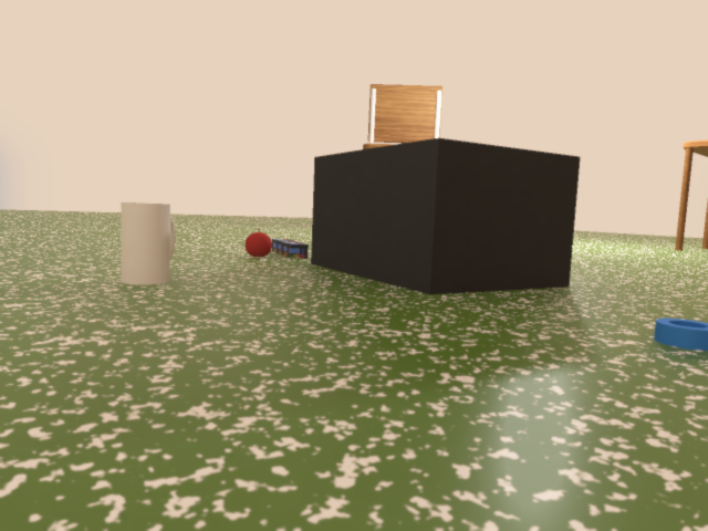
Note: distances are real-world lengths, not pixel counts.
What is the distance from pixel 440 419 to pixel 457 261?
48.9cm

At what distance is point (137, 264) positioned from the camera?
725 mm

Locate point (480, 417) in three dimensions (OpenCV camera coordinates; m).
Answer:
(0.073, 0.088, 0.302)

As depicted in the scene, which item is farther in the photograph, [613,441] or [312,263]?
[312,263]

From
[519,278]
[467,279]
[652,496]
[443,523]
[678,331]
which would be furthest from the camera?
[519,278]

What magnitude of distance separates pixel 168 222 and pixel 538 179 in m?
0.57

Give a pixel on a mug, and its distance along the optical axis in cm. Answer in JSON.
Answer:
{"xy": [146, 242], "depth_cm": 72.4}

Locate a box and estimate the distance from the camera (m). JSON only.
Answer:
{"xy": [290, 248], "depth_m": 1.189}

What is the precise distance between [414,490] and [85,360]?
0.27 metres

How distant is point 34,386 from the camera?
321 millimetres

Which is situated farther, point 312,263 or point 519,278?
point 312,263

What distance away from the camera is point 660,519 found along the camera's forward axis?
206 millimetres

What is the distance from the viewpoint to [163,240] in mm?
741

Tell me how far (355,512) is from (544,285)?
73.6 centimetres

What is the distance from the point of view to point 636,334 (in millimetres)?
541

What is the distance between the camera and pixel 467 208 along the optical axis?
2.503 ft

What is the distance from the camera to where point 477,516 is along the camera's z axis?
0.666 ft

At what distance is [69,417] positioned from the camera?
278mm

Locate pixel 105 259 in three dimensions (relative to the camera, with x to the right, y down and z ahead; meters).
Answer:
(-0.484, -0.012, 1.018)
